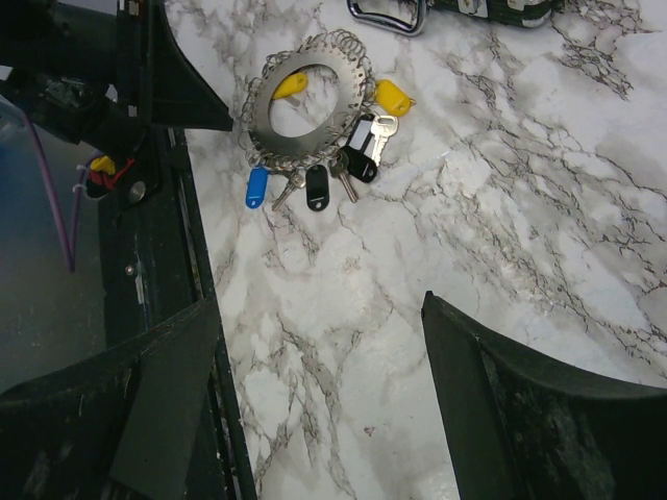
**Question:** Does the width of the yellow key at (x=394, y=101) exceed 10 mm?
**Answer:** yes

